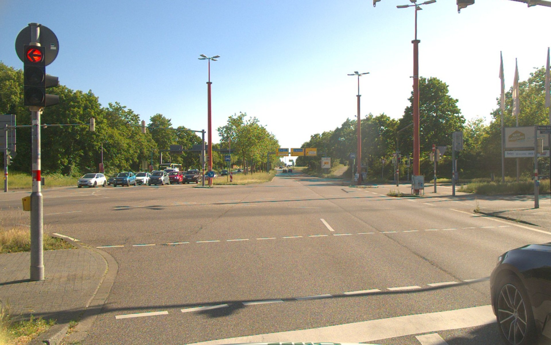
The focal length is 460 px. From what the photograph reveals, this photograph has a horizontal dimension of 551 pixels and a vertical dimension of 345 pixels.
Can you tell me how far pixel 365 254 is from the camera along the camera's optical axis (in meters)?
8.86

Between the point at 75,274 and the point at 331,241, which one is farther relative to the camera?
the point at 331,241

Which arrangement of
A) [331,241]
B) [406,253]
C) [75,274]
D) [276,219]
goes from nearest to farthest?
1. [75,274]
2. [406,253]
3. [331,241]
4. [276,219]

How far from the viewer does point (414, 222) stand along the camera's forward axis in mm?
14281

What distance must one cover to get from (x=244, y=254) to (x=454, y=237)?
5564mm

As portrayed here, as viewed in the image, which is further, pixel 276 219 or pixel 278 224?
pixel 276 219

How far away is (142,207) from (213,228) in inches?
308

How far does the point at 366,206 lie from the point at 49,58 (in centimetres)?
1580

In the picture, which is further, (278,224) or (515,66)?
(515,66)

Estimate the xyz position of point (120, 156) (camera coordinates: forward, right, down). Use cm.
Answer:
(7621, -2631, -204)

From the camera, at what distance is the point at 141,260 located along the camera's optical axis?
8.22 m

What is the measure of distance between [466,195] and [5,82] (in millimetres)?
75087

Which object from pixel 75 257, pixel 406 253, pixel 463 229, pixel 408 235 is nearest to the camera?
pixel 75 257

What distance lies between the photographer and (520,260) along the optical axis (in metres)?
4.04

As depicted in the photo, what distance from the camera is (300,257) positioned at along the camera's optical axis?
28.1 feet

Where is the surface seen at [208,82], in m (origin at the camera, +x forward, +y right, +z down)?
(47.88, -7.35, -8.62)

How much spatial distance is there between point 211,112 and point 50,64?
4166cm

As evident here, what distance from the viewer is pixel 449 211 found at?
60.2 feet

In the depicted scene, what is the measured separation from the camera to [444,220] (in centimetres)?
1517

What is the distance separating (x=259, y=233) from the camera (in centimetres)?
1185

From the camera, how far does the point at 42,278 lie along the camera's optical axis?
21.7 ft

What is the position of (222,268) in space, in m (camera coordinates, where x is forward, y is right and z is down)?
(7.78, -0.97, 1.57)

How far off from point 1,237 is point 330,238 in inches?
276
